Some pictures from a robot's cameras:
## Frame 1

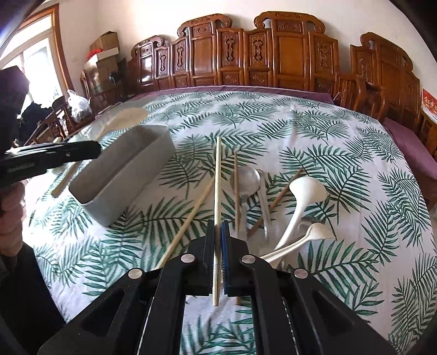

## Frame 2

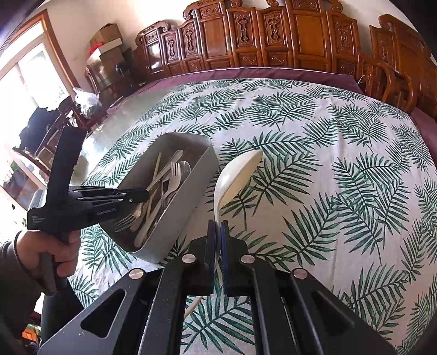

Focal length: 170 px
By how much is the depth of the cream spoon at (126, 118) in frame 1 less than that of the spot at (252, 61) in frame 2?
30.9 inches
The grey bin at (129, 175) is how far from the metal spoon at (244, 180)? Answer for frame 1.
6.7 inches
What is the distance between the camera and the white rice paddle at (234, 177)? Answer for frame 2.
4.9 inches
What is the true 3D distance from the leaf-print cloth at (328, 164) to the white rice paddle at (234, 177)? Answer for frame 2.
7.9 inches
